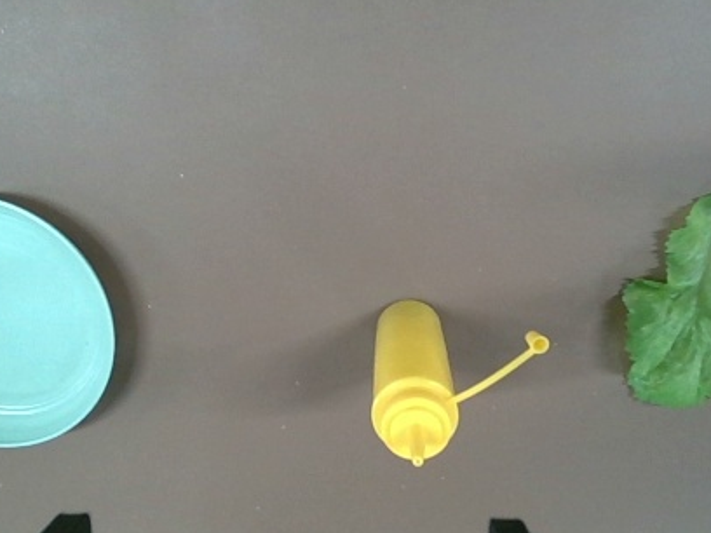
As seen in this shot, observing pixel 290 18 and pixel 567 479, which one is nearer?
pixel 290 18

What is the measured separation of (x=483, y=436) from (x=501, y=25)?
0.299 m

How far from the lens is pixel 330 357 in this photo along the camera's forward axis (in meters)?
0.508

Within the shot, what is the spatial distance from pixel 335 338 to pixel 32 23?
0.987ft

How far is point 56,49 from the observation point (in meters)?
0.453

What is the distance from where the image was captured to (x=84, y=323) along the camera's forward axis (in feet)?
1.631

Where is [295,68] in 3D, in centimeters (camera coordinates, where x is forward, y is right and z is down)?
(45.1, -4.0, -13.1)

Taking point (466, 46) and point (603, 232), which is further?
point (603, 232)

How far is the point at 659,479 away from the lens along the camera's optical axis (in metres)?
0.529

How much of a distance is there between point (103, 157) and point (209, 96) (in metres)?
0.089

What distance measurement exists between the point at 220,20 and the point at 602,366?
0.366m

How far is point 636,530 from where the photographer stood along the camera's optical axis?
54.2 cm

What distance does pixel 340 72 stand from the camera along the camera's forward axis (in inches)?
17.73

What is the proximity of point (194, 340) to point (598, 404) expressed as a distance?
1.020 ft

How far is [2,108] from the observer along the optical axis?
46.5cm

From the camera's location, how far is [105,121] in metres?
0.464

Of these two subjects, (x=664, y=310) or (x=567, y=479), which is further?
(x=567, y=479)

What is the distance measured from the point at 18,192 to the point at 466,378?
35.6 centimetres

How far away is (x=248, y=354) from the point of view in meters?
0.509

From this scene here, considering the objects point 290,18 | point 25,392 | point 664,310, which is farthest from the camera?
point 25,392

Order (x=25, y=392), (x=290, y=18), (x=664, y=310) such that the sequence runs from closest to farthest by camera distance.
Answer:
(x=290, y=18) → (x=664, y=310) → (x=25, y=392)

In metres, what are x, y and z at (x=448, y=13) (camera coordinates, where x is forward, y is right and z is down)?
(0.438, 0.059, -0.162)

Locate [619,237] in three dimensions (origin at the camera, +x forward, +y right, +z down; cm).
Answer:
(47.7, 18.5, -2.0)
